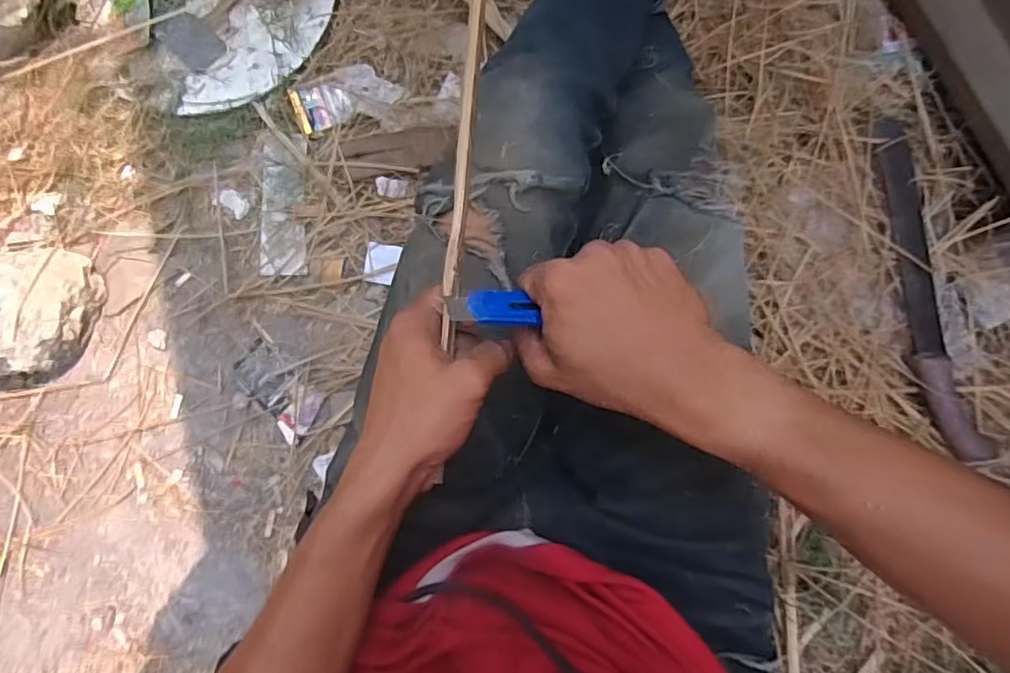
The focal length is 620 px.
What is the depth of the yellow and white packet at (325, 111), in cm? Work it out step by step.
Edges: (295, 117), (348, 96)
Actual size ≈ 7.8 cm
Apparent size = √((348 − 295)² + (117 − 96)²) = 57 px
Depth = focal length × actual size / apparent size = 620 × 7.8 / 57 = 84.8 cm
